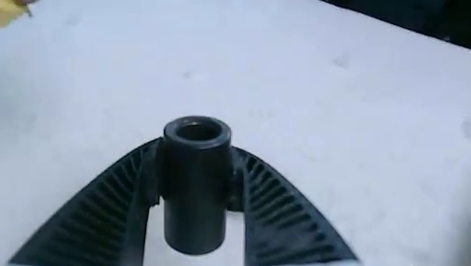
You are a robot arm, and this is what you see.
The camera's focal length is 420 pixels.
Q: What is the distance between the camera and the black sleeve?
A: 116mm
Q: Would a 10mm slot accommodate the black sleeve widthwise? (Y/N)
A: N
Q: real length of the black sleeve?
A: 42mm
